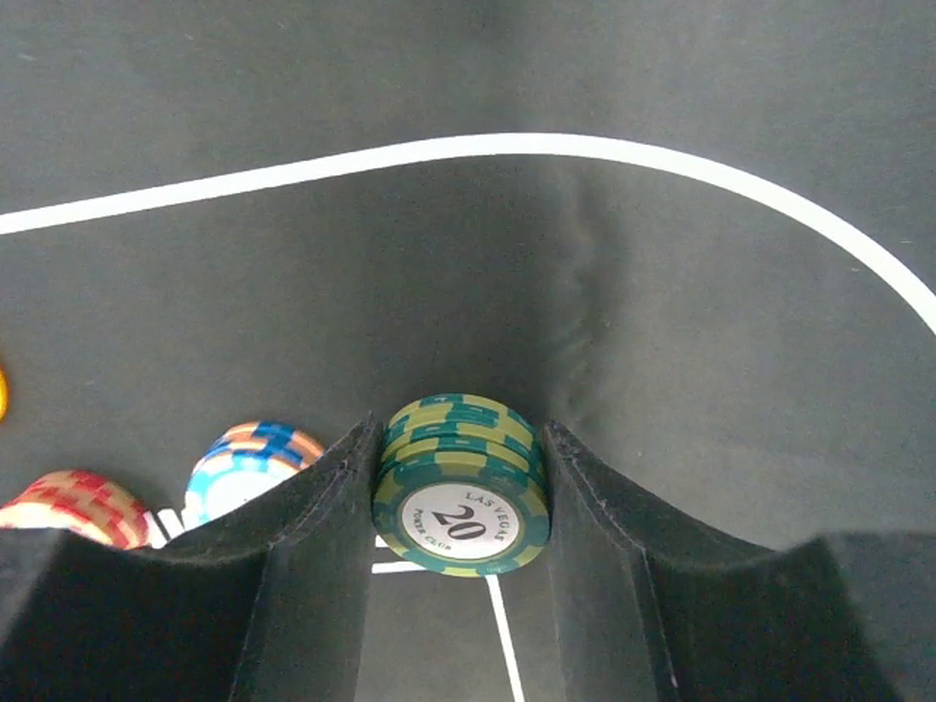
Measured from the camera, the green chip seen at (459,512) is 12.1cm away.
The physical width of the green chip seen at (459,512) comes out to 3.7cm.
